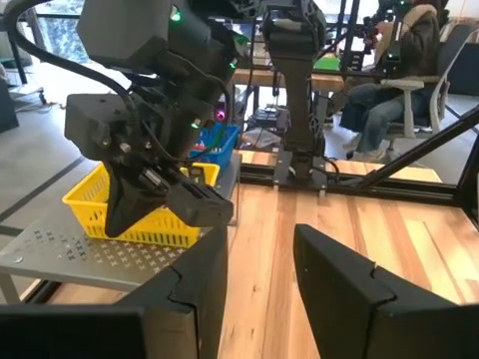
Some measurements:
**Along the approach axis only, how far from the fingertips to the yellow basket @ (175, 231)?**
It's 21.5cm.

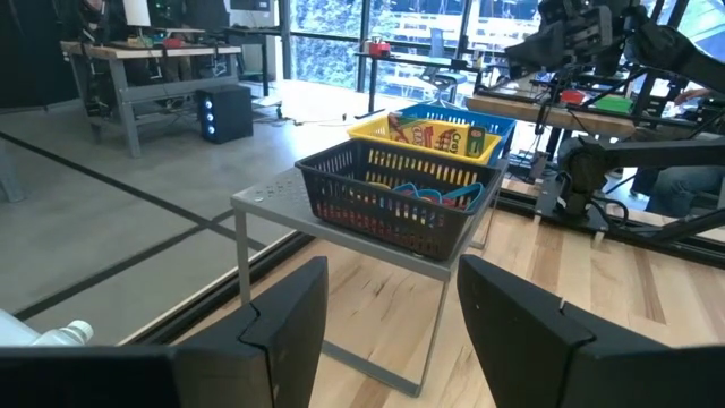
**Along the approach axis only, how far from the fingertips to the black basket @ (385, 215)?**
It's 17.4cm.

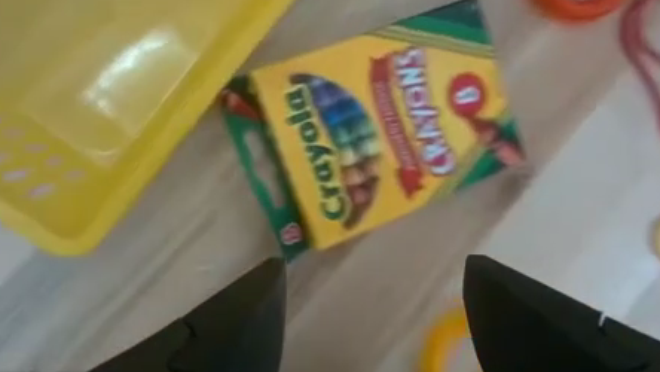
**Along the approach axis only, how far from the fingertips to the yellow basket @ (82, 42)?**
It's 7.3cm.

